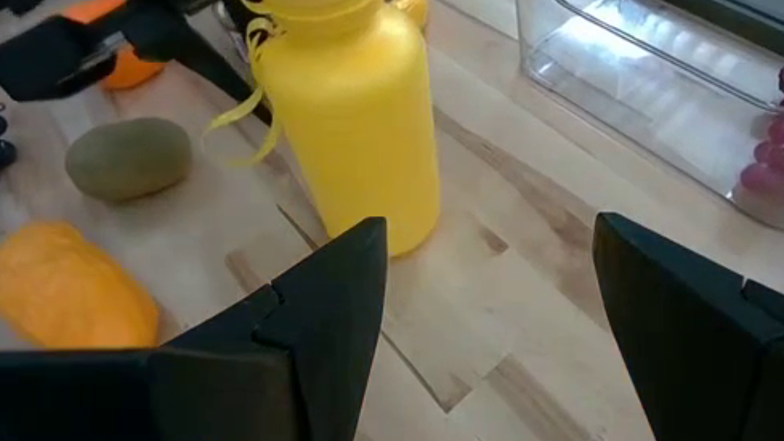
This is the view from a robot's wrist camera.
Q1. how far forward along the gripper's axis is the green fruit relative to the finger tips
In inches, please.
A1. 8 inches

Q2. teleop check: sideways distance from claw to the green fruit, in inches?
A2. left: 8 inches

